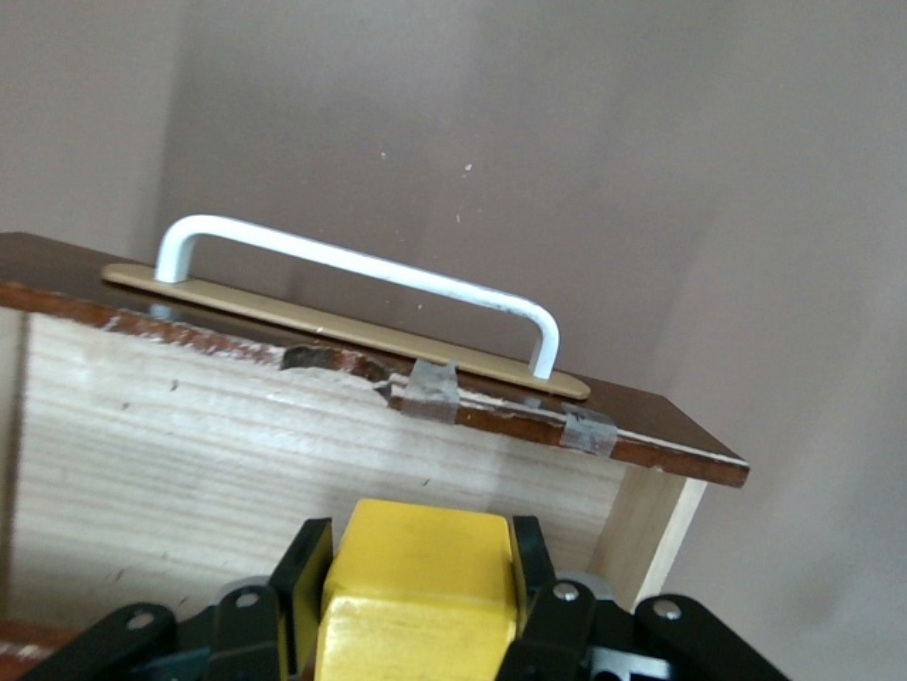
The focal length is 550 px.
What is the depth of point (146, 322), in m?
0.181
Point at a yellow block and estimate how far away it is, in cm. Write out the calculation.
Position in the image: (420, 602)
Edges: (324, 588), (515, 605)
Size in the image = √((515 - 324)² + (605 - 588)²) = 192 px
True size ≈ 4.6 cm
Distance = focal length × true size / size in the image = 550 × 4.6 / 192 = 13.2 cm
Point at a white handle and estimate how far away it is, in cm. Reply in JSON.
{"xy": [175, 256], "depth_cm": 21.4}
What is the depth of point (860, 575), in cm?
46.5
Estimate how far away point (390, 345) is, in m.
0.214
